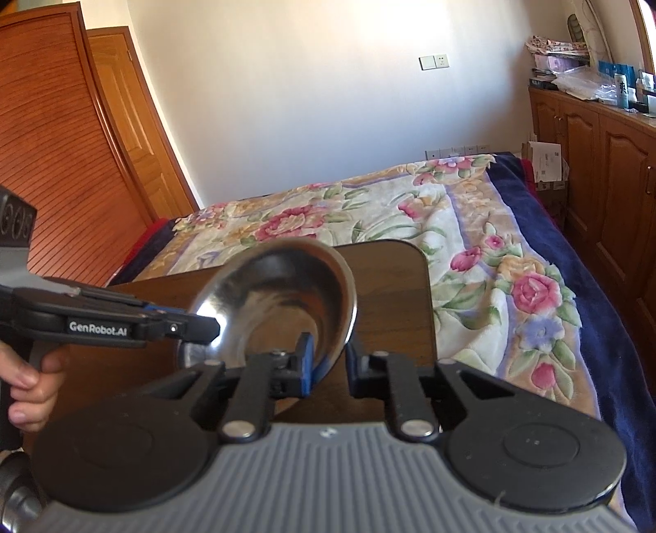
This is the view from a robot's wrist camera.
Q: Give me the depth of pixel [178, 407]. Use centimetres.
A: 6.1 cm
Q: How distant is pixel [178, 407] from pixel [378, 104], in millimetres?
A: 1801 mm
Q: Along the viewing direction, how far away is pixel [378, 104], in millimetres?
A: 1536 mm
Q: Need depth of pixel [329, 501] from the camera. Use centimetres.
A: 4.1 cm
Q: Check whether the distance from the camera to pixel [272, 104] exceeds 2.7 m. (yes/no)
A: no
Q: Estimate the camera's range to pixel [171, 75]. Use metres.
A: 1.542 m
